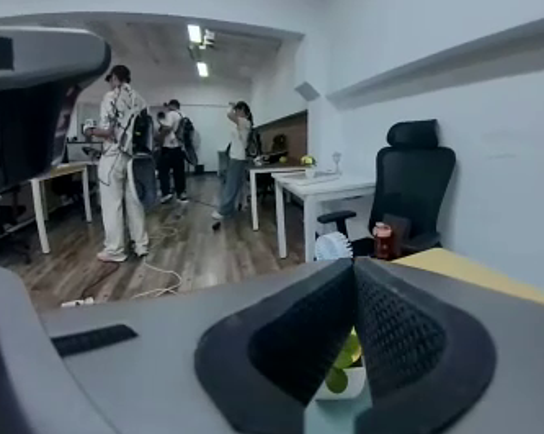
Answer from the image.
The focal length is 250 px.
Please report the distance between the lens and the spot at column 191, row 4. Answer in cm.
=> 177.7 centimeters from the camera.
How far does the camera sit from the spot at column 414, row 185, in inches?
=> It's 46.9 inches away.
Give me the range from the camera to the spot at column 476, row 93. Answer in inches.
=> I'd estimate 30.6 inches.
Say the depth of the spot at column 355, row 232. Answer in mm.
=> About 1955 millimeters.
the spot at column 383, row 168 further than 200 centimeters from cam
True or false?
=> False
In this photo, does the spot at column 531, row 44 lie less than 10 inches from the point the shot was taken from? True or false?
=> False
